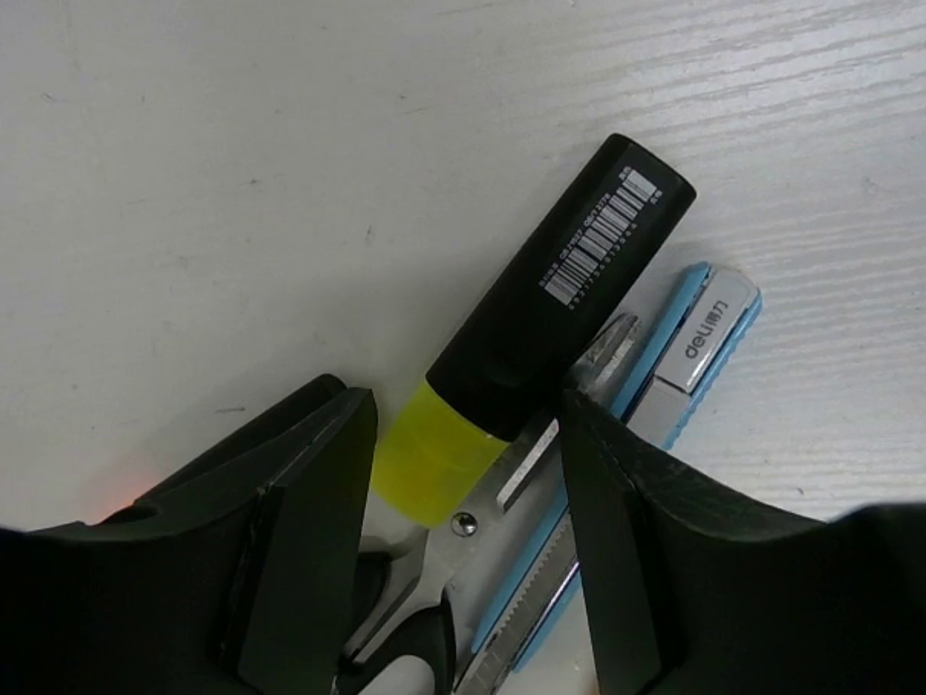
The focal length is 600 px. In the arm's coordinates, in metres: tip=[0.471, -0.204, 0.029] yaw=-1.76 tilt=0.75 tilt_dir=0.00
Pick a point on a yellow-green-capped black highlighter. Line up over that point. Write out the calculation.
Yellow-green-capped black highlighter: at (502, 366)
Going straight down, the gripper lands at: (464, 401)
Error right in the picture: about 0.011 m
Error up in the picture: about 0.010 m
Picture right, in the arm's axes = (cos(yaw), sin(yaw)) = (cos(-1.76), sin(-1.76)) = (-0.188, -0.982)
Picture up, in the arm's axes = (-sin(yaw), cos(yaw)) = (0.982, -0.188)
Move = error right * picture right + error up * picture up = 0.011 * (-0.188, -0.982) + 0.010 * (0.982, -0.188) = (0.008, -0.013) m
New position = tip + move = (0.471, -0.204) + (0.008, -0.013) = (0.479, -0.217) m
Length of the move = sqrt(0.008^2 + (-0.013)^2) = 0.015 m
Lined up already (within 0.02 m)? 0.015 < 0.02, so yes
